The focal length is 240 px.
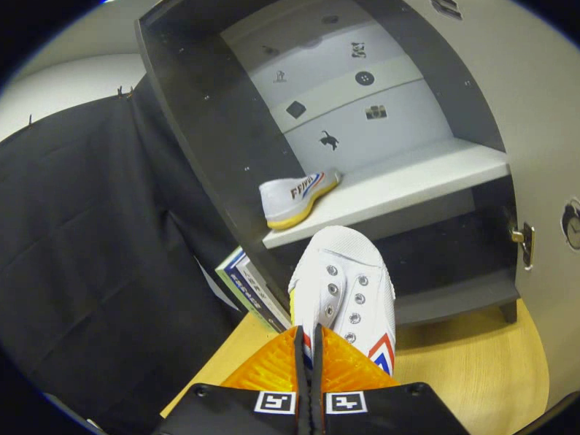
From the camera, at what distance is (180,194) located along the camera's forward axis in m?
0.85

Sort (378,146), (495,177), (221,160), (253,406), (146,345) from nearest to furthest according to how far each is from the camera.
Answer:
1. (253,406)
2. (495,177)
3. (221,160)
4. (378,146)
5. (146,345)

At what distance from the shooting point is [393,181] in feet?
0.98

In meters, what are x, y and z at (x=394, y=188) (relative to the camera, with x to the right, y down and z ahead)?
(0.126, -0.042, 0.270)

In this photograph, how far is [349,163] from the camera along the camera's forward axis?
19.34 inches

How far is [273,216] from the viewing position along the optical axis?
0.31 m

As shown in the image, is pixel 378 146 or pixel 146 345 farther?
pixel 146 345

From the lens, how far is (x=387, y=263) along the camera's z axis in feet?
1.40

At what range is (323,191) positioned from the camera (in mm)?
373

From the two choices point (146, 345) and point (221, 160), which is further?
point (146, 345)

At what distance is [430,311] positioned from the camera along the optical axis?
0.27m

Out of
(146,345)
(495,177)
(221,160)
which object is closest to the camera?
(495,177)

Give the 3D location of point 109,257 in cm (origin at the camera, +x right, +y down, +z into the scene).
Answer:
(-69.4, 15.3, 70.4)

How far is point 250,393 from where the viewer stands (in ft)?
0.20

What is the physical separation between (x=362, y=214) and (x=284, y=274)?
15.4 cm

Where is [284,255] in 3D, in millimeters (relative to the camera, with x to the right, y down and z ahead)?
(-8, 64, 348)

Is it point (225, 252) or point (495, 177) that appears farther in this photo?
point (225, 252)

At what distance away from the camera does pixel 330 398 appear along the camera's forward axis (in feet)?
0.19

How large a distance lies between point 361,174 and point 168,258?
775 mm

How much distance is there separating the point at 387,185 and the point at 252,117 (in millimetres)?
297

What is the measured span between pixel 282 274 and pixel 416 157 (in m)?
0.32

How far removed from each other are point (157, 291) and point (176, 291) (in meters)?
0.07

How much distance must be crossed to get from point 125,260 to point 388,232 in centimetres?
89.6
